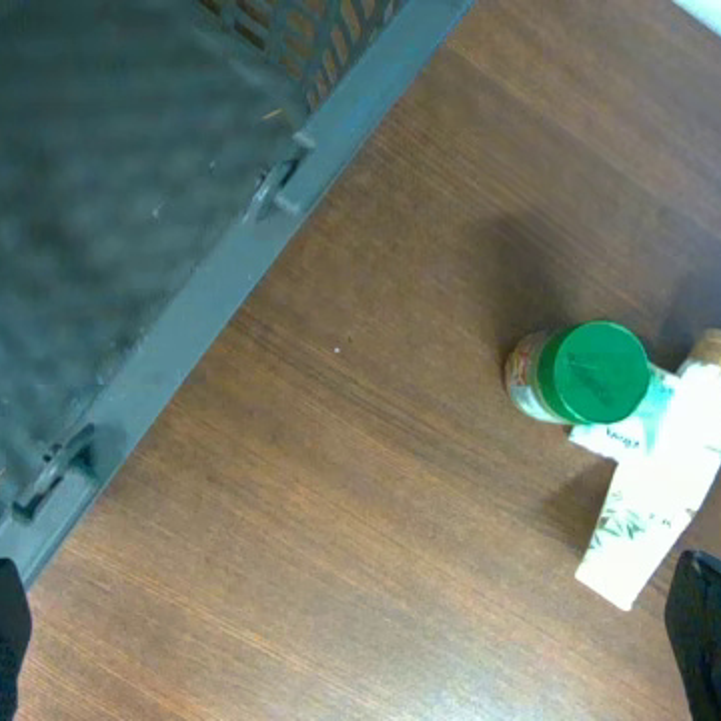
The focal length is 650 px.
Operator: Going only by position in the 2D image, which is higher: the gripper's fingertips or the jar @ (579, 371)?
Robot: The jar @ (579, 371).
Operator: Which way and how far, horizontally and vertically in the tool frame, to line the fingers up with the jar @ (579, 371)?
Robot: Right: 14.2 cm and down: 11.2 cm.
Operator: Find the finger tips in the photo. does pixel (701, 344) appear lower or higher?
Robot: Higher.
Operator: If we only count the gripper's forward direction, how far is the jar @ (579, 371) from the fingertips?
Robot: Approx. 29.2 cm.
